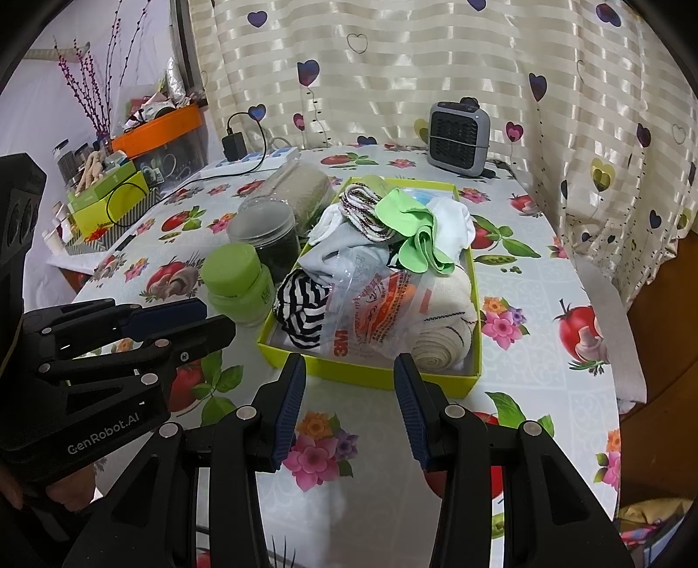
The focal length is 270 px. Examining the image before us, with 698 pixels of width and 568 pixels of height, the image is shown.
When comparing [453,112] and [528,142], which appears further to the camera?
[528,142]

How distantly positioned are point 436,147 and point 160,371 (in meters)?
0.516

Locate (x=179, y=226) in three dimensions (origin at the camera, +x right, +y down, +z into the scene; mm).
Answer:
(-298, -117, 400)

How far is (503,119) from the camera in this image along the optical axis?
43.3 centimetres

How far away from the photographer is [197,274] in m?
0.297

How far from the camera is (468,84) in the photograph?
0.398 m

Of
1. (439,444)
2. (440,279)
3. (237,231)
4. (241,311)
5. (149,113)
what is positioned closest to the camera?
(439,444)

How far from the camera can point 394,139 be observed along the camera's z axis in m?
0.556

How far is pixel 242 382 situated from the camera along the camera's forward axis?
0.637ft

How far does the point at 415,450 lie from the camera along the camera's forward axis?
7.5 cm

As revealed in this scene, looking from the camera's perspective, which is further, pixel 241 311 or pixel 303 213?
pixel 303 213

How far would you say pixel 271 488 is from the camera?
136mm

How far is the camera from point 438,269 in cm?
16.8

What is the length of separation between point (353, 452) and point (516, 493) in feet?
0.399

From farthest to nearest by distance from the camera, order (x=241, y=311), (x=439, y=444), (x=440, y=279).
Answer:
(x=241, y=311) > (x=440, y=279) > (x=439, y=444)

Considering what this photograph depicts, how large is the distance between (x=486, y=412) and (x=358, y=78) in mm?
619

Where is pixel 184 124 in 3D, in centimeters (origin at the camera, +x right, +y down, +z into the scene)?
(-44.0, -45.5, 51.8)

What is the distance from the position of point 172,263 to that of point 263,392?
330 mm

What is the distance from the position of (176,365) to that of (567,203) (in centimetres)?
66.2

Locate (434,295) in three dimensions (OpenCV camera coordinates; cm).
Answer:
(5.8, 0.1, 17.2)

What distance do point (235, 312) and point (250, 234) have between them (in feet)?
0.241

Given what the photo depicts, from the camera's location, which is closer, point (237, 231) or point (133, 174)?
point (237, 231)

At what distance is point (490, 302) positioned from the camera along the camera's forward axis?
22.4 cm
